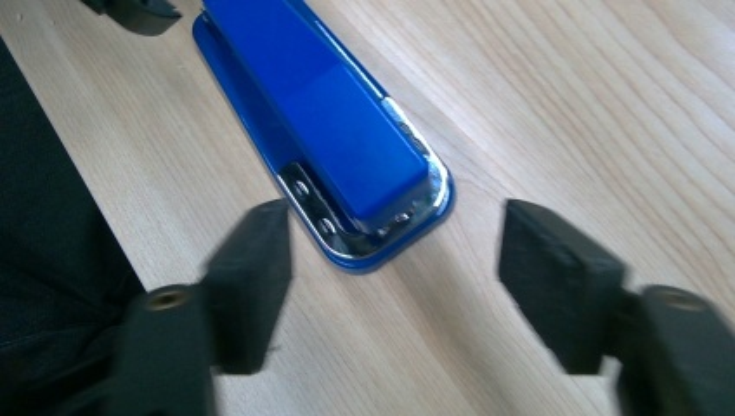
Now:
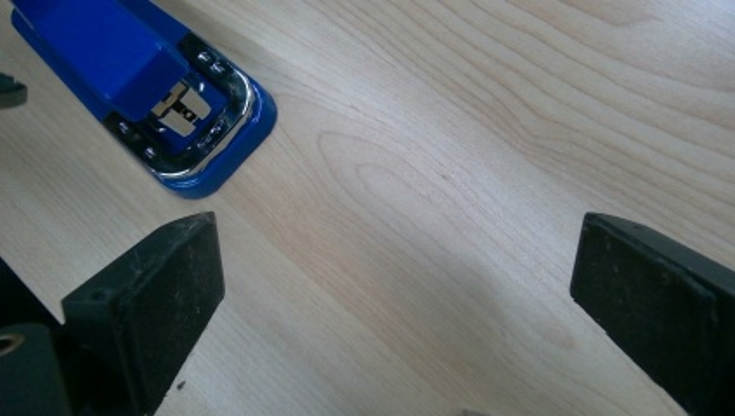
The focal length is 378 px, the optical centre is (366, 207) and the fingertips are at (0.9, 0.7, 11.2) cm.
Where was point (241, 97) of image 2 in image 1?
[436, 189]
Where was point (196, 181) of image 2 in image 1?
[361, 263]
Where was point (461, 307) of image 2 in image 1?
out of view
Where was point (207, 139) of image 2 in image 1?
[389, 226]
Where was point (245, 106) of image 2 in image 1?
[437, 198]
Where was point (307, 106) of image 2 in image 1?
[489, 201]
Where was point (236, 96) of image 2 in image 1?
[432, 186]
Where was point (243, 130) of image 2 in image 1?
[425, 220]
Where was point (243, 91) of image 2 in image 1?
[439, 182]
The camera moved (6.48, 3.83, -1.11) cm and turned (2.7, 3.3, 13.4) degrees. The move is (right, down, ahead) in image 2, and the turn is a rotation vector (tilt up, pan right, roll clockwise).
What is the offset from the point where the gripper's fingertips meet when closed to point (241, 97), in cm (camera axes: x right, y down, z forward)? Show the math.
In image 1: (436, 189)
Lens distortion: small
Corrected for the turn = (436, 189) rotated by (-2.7, -3.3, -13.4) degrees = (410, 194)
Parallax in x = 410 - 241 = 169 px
Pixels from centre = 410 - 366 = 44 px
Depth = (focal length * move right - pixels from centre * move ahead) / parallax = (378 * 6.48 - 44 * (-1.11)) / 169 = (2449.44 - (-48.84)) / 169 = 2498.28 / 169 = 14.8 cm
Right of the camera = (x - centre x) * depth / focal length = (241 - 366) * 14.8 / 378 = -4.9 cm
Down from the camera = (y - centre y) * depth / focal length = (97 - 207) * 14.8 / 378 = -4.3 cm
Offset = (right, down, depth) - fingertips = (-4.9, -4.3, 14.8) - (0.9, 0.7, 11.2) = (-5.8, -5.0, 3.6) cm
If I closed now, would that point be between the fingertips? no
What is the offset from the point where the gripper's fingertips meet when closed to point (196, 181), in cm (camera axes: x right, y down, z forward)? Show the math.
In image 1: (361, 263)
Lens distortion: small
Corrected for the turn = (361, 263) rotated by (-2.7, -3.3, -13.4) degrees = (355, 283)
Parallax in x = 355 - 196 = 159 px
Pixels from centre = 355 - 366 = -11 px
Depth = (focal length * move right - pixels from centre * move ahead) / parallax = (378 * 6.48 - (-11) * (-1.11)) / 159 = (2449.44 - 12.21) / 159 = 2437.23 / 159 = 15.3 cm
Right of the camera = (x - centre x) * depth / focal length = (196 - 366) * 15.3 / 378 = -6.9 cm
Down from the camera = (y - centre y) * depth / focal length = (181 - 207) * 15.3 / 378 = -1.1 cm
Offset = (right, down, depth) - fingertips = (-6.9, -1.1, 15.3) - (0.9, 0.7, 11.2) = (-7.8, -1.8, 4.1) cm
If I closed now, would that point be between the fingertips? no
